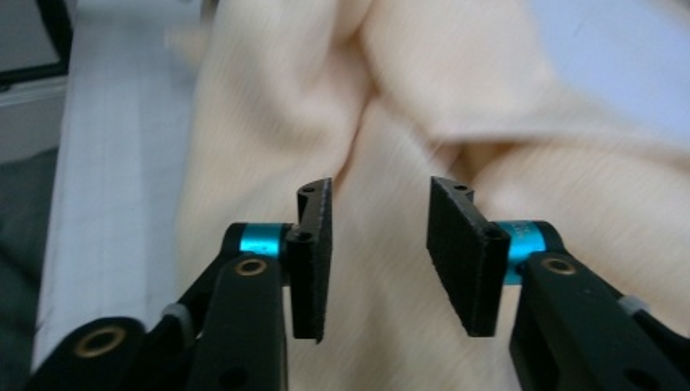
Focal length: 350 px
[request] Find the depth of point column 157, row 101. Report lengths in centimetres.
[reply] 25.0cm
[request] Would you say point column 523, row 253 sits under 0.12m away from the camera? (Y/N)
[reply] Y
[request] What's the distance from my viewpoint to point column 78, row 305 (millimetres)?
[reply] 173mm
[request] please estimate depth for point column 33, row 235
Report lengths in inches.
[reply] 10.6in
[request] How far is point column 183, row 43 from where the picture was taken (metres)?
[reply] 0.279m
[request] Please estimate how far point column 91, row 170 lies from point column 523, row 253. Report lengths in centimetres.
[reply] 24.1cm
